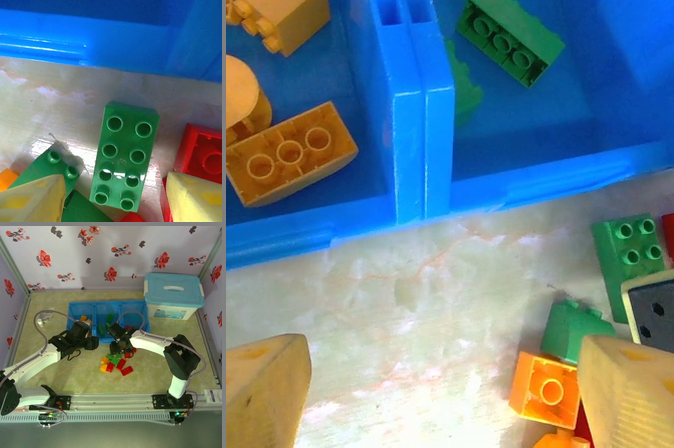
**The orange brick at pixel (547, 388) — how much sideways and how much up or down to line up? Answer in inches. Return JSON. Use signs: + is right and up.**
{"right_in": 2.3, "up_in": -4.7}

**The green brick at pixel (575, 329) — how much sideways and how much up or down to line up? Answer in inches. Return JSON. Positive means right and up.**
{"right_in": 2.8, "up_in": -3.6}

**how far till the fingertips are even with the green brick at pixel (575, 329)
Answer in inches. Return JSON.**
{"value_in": 3.5}

